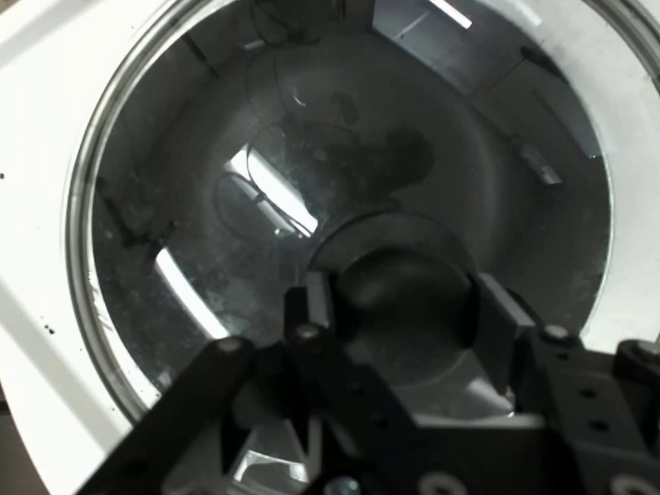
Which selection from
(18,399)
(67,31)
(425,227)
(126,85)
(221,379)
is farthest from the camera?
(18,399)

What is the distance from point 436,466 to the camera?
0.077 metres

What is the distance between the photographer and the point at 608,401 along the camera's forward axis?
0.320 ft

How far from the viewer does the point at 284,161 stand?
1.041 ft

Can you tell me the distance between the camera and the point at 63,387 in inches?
15.97

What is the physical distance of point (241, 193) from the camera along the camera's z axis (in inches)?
12.57

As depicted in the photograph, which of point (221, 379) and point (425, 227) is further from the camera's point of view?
point (425, 227)

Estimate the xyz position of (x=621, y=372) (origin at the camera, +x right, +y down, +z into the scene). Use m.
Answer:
(0.068, 0.030, 0.122)

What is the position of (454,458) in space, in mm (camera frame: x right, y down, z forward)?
(20, 33, 80)

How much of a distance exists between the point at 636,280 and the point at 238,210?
26.0cm

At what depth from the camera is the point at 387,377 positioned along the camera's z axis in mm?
160

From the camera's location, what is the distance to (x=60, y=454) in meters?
0.432

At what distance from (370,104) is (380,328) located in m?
0.193

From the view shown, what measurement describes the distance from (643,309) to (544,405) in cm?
28.3

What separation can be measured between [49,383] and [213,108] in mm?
270

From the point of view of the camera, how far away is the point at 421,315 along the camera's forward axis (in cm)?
15.6

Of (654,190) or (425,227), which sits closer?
(425,227)

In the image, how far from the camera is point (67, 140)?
33.5 cm

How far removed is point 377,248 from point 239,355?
6.5 centimetres

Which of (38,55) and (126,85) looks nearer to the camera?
(126,85)

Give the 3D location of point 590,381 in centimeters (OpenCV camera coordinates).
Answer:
(5.2, 2.7, 10.3)

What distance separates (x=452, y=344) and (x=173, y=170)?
0.205 metres

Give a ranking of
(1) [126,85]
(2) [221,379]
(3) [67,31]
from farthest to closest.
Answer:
(3) [67,31]
(1) [126,85]
(2) [221,379]
